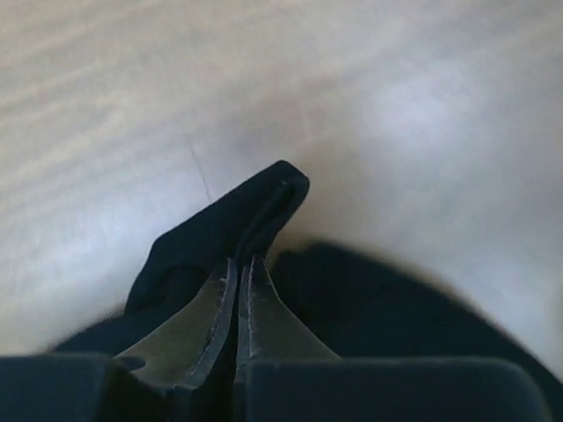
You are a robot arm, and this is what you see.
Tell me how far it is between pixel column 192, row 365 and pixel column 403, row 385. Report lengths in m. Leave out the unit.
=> 0.046
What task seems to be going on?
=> Picking up or folding a piece of cloth.
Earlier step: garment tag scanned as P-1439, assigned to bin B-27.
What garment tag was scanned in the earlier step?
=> The garment tag scanned was P-1439.
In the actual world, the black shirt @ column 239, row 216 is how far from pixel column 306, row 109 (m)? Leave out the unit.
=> 0.048
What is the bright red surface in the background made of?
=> It isn't red; it's pale and looks like wood.
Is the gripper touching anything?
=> Yes, dark fabric.
